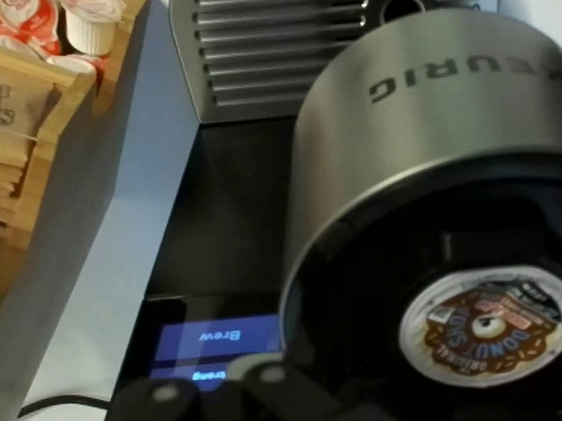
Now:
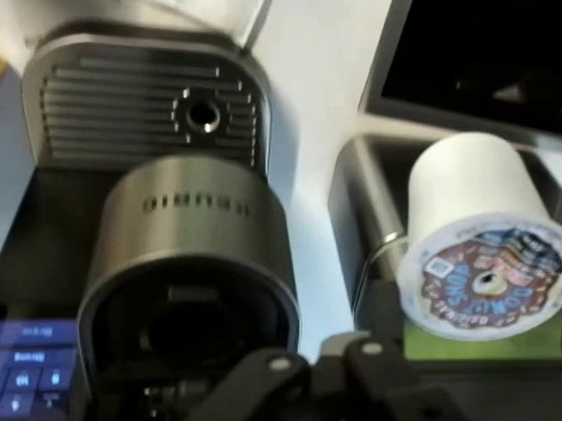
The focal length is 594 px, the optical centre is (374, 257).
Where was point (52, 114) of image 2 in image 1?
[210, 46]
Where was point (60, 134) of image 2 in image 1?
[223, 73]
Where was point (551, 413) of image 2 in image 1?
out of view
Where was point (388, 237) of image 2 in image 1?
out of view
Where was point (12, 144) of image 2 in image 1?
[171, 105]
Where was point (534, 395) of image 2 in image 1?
out of view
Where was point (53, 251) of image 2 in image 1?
[229, 224]
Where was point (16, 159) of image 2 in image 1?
[178, 124]
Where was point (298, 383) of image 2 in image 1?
on the gripper
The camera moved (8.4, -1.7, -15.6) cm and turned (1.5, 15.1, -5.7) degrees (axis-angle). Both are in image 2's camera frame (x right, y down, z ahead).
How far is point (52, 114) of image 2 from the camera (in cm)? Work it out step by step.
Same point in image 1: (210, 46)
Lens distortion: small
Without the rotation = (210, 46) rotated by (-1.5, -15.1, 5.7) degrees = (51, 16)
Shift in y = 16 − 114 = -98 px
Pixels from centre = 16 − 257 = -241 px
Depth = (focal length × move down − pixels from centre × move ahead) / shift = (594 × (-1.7) − (-241) × (-15.6)) / (-98) = (-1009.8 − 3759.6) / (-98) = -4769.4 / (-98) = 48.7 cm
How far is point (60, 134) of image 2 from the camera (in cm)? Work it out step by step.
Same point in image 1: (223, 73)
Lens distortion: small
Without the rotation = (223, 73) rotated by (-1.5, -15.1, 5.7) degrees = (64, 48)
Shift in y = 48 − 134 = -86 px
Pixels from centre = 48 − 257 = -209 px
Depth = (focal length × move down − pixels from centre × move ahead) / shift = (594 × (-1.7) − (-209) × (-15.6)) / (-86) = (-1009.8 − 3260.4) / (-86) = -4270.2 / (-86) = 49.7 cm
